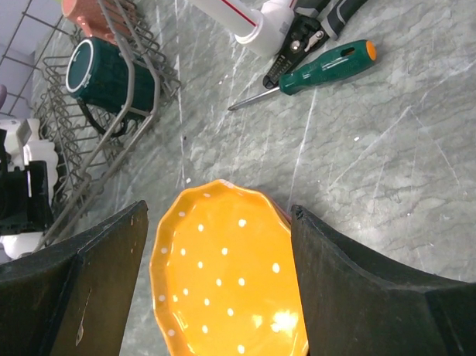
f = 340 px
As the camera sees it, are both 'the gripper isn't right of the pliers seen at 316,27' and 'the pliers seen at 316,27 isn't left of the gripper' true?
Yes.
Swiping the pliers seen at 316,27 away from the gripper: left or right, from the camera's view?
Right.
